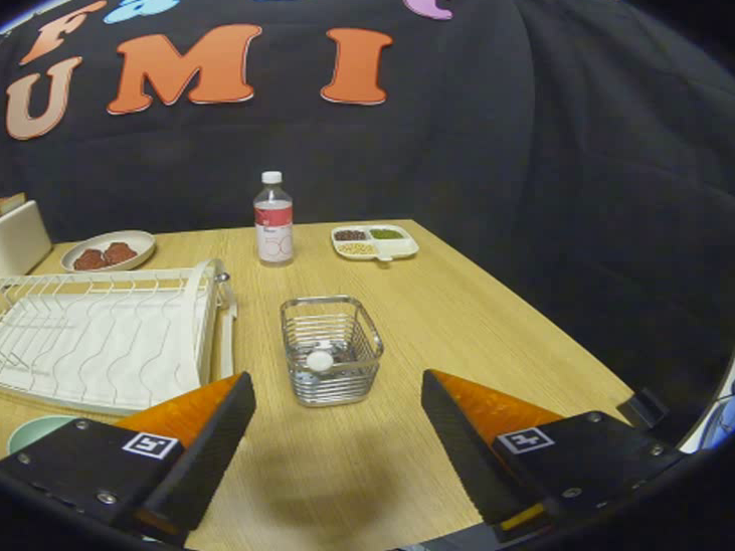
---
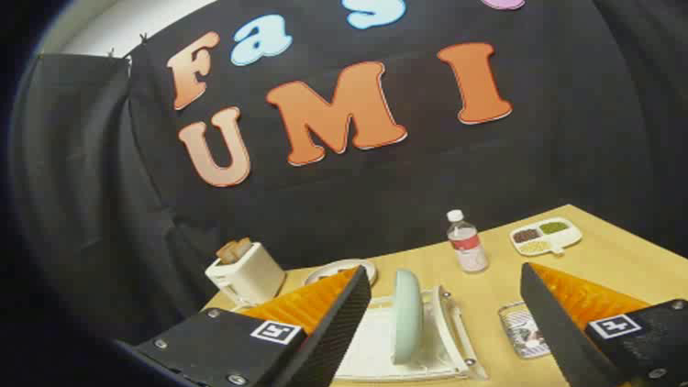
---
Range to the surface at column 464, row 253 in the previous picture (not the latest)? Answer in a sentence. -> The surface at column 464, row 253 in the previous picture (not the latest) is at a depth of 92.9 centimetres.
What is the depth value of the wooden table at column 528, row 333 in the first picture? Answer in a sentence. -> From the look of it, the wooden table at column 528, row 333 in the first picture is 39.3 centimetres from the camera.
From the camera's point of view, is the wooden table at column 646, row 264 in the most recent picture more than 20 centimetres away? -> yes
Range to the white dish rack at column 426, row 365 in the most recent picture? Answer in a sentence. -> The white dish rack at column 426, row 365 in the most recent picture lies at roughly 36.3 centimetres from the camera.
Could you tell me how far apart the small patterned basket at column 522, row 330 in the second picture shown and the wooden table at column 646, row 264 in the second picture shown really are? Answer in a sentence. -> The 3D distance between the small patterned basket at column 522, row 330 in the second picture shown and the wooden table at column 646, row 264 in the second picture shown comes to 26.4 centimetres.
